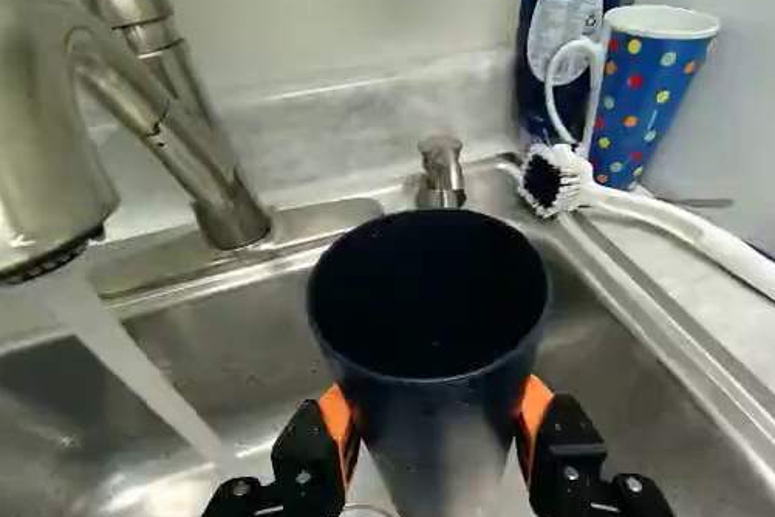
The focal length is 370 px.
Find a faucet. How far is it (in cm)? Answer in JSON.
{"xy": [19, 191], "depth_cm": 8.5}
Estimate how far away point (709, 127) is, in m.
0.325
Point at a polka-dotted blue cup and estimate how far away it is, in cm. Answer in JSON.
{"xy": [652, 51], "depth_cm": 27.8}
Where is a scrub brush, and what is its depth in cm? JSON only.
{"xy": [559, 184], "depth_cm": 32.7}
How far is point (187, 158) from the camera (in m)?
0.235
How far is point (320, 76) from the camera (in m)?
0.358
